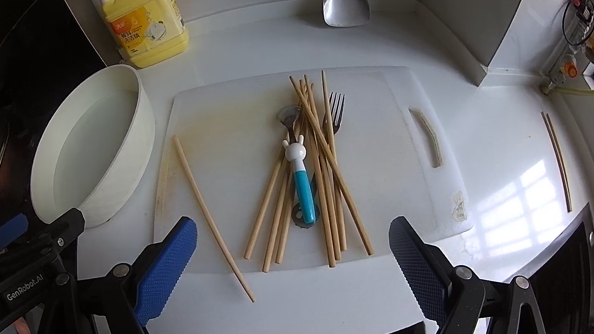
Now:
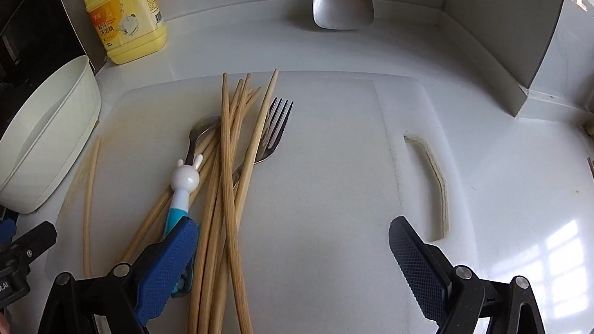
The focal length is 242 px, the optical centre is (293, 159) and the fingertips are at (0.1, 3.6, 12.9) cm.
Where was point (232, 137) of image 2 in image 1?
[316, 121]
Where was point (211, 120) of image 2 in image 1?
[291, 111]
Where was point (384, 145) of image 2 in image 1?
[399, 117]
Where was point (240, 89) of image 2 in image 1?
[304, 86]
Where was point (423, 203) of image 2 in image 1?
[426, 148]
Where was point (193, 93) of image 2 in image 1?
[257, 90]
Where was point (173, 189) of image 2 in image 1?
[289, 160]
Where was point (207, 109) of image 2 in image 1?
[276, 102]
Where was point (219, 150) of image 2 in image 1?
[310, 130]
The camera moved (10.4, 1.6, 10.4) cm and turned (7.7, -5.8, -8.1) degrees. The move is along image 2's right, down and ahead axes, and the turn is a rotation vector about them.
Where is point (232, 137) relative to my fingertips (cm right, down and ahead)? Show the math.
Match in image 1: (316, 121)
Lens distortion: small
Corrected for the turn = (316, 121) rotated by (-7.7, 5.8, 8.1) degrees = (343, 159)
Parallax in x = 343 - 232 = 111 px
Pixels from centre = 343 - 293 = 50 px
Depth = (focal length × move right - pixels from centre × move ahead) / parallax = (242 × 10.4 - 50 × 10.4) / 111 = (2516.8 - 520) / 111 = 1996.8 / 111 = 18.0 cm
Right of the camera ≈ -4.7 cm
Down from the camera ≈ -1.7 cm
Offset = (right, down, depth) - fingertips = (-4.7, -1.7, 18.0) - (0.1, 3.6, 12.9) = (-4.8, -5.3, 5.1) cm
Would closing now pinch that exact spot? no
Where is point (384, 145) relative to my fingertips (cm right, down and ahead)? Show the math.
Match in image 1: (399, 117)
Lens distortion: too large to triangulate
Estimated depth ≈ 18.6 cm
Right of the camera ≈ 7.4 cm
Down from the camera ≈ -1.1 cm
Offset = (right, down, depth) - fingertips = (7.4, -1.1, 18.6) - (0.1, 3.6, 12.9) = (7.3, -4.7, 5.7) cm
Would closing now pinch that exact spot? no
